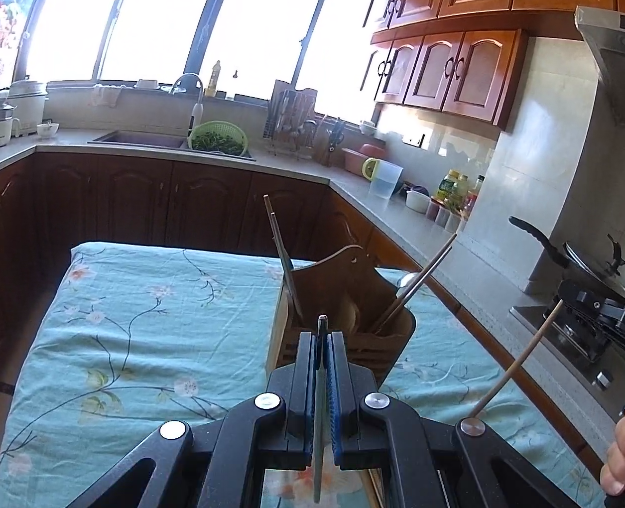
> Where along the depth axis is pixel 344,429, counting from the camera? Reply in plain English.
Pixel 344,429 appears at a camera distance of 2.8 inches.
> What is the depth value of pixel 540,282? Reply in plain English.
Seen from the camera, pixel 540,282 lies at a depth of 34.1 inches.
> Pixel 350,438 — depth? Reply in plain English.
As far as I can tell, pixel 350,438 is 2.8 inches from the camera.
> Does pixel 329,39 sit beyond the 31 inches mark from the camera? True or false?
true
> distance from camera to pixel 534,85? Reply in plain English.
Along the camera's viewing axis, pixel 534,85 is 32.1 inches out.
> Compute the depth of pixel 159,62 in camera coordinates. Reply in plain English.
Seen from the camera, pixel 159,62 lies at a depth of 60.0 inches.
